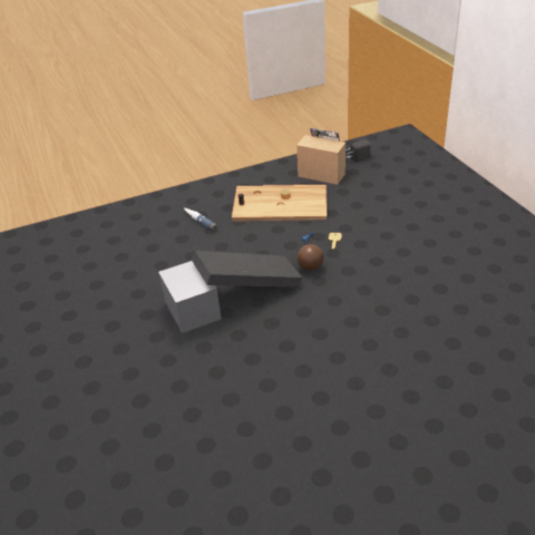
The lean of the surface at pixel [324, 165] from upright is 0 degrees.
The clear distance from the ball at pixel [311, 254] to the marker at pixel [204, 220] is 182 mm.
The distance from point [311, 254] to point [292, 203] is 199 mm.
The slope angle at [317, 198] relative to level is 0 degrees.
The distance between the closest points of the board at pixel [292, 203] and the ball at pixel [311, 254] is 117 mm.
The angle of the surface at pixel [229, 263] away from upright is 65 degrees.
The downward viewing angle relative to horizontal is 39 degrees.
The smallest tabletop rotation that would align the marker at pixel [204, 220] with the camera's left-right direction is 47 degrees.
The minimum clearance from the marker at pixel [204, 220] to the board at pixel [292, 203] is 33 mm.
